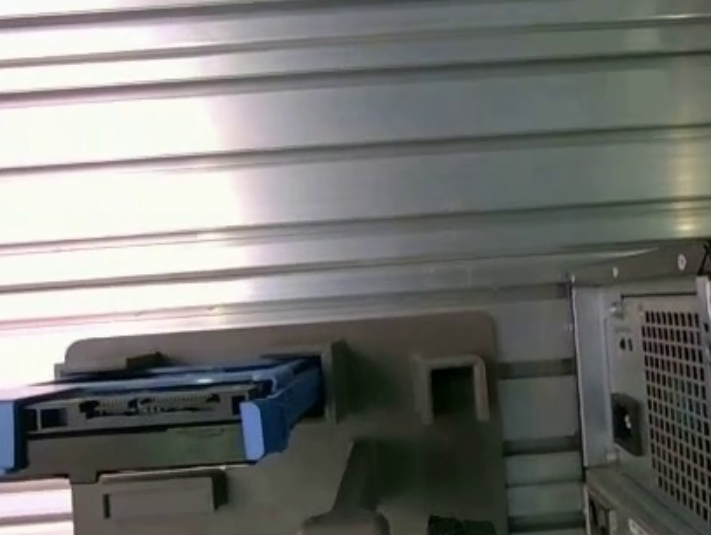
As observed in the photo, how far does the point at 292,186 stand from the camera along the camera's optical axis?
1.206ft

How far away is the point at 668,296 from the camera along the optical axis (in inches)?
9.92

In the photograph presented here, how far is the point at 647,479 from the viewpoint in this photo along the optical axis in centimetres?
28.6

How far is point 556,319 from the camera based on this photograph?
0.353 metres

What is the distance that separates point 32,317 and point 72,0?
6.63 inches

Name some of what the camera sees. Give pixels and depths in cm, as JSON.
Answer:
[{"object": "disk", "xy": [126, 415], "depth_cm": 20.9}]

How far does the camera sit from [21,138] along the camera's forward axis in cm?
37.9

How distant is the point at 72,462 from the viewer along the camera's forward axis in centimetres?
20.9

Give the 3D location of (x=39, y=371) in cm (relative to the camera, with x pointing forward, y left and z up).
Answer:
(37.2, 16.3, -5.4)

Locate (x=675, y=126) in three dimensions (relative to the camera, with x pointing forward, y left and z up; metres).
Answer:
(0.355, -0.171, 0.075)

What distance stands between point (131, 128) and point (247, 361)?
137 mm

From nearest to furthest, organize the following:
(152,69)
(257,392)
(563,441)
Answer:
(257,392)
(563,441)
(152,69)

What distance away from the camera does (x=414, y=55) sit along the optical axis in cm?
36.7

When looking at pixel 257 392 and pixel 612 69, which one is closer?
pixel 257 392

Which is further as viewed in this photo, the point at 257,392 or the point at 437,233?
the point at 437,233

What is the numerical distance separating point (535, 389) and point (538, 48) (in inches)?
7.12

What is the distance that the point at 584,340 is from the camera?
1.119ft

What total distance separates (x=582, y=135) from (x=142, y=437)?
26.5 cm
